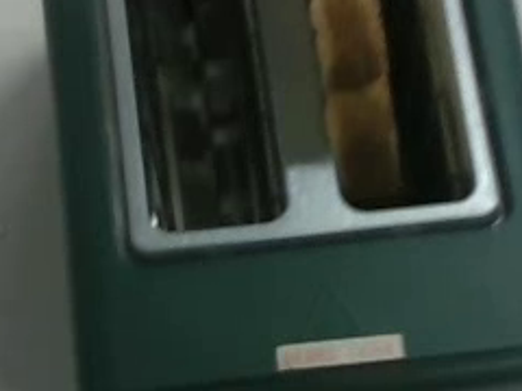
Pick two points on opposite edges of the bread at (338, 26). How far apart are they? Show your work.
Physical size ≈ 1.6 cm
Edges: (315, 30), (381, 19)
Apparent size = √((381 - 315)² + (30 - 19)²) = 67 px
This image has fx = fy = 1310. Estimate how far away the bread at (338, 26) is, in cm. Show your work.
Distance from the camera = focal length × physical size / apparent size = 1310 × 1.6 / 67 = 31.3 cm
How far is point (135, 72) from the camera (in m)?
0.342
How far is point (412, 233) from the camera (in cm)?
32.9
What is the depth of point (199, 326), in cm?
31.8
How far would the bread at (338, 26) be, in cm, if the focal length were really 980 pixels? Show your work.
Distance from the camera = focal length × physical size / apparent size = 980 × 1.6 / 67 = 23.4 cm
